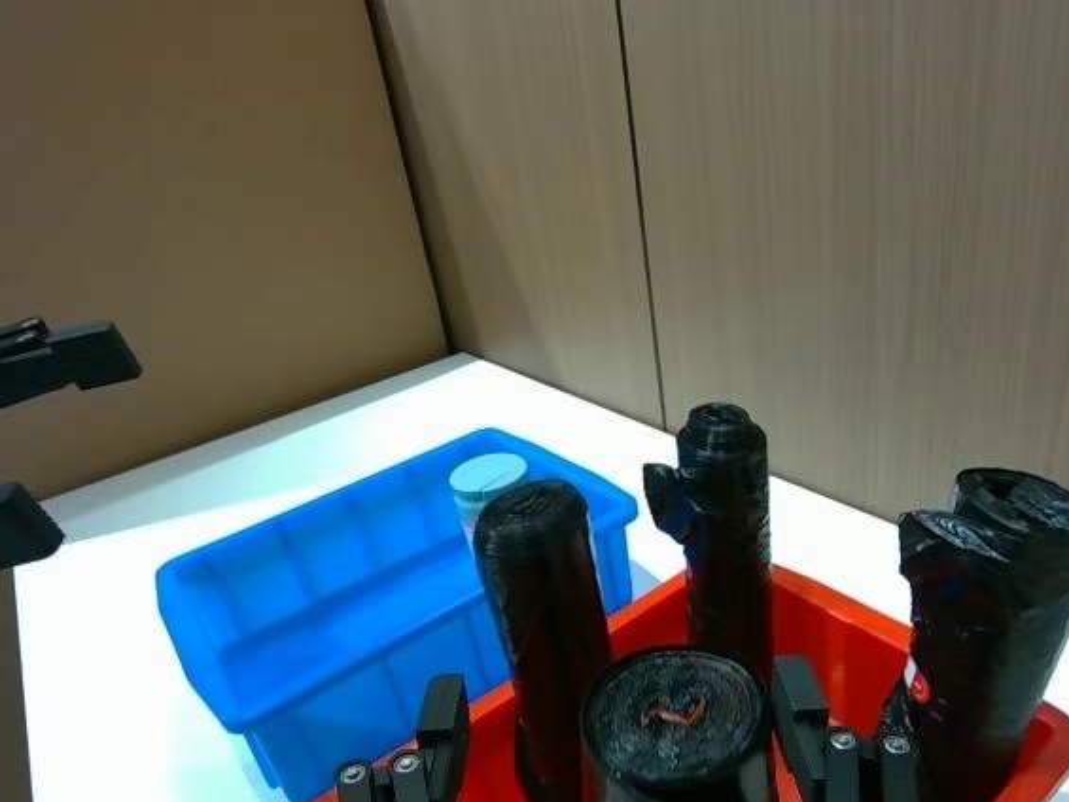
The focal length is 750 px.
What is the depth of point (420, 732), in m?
0.144
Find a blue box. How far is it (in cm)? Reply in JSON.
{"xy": [313, 623], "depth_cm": 48.5}
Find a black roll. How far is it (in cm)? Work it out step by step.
Position in the image: (678, 742)
Endpoints: (587, 750), (771, 750)
Size in pixels = 771 - 587 = 184 px
Real size ≈ 4.1 cm
Depth = focal length · real size / size in pixels = 750 · 4.1 / 184 = 16.7 cm
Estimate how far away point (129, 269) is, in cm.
73.2
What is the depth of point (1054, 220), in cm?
35.9
